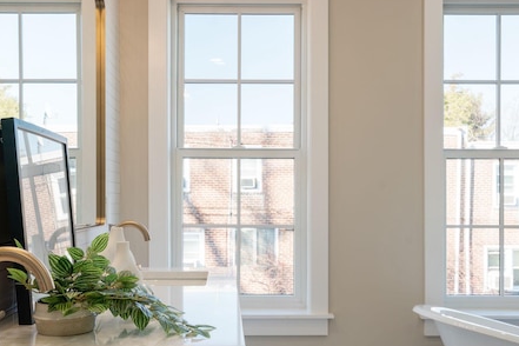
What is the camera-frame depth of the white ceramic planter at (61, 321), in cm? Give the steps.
Edges: (33, 316), (95, 325)
True span across the line of sight ≈ 14.5 cm
Span in pixels = √((95 - 33)² + (325 - 316)²) = 63 px
Focal length ≈ 520 px
Depth = focal length · true span / span in pixels = 520 · 14.5 / 63 = 119.7 cm
